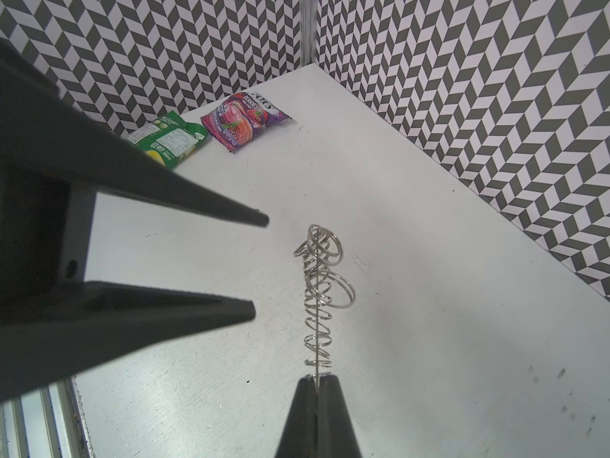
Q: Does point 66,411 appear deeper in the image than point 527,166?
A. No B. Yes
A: A
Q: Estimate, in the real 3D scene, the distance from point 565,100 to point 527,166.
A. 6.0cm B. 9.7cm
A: B
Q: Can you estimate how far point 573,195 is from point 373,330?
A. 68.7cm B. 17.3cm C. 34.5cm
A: C
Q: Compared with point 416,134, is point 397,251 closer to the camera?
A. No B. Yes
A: B
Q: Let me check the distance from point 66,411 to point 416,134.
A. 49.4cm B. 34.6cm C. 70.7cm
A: C
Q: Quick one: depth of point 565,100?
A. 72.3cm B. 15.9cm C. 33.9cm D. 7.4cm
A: C
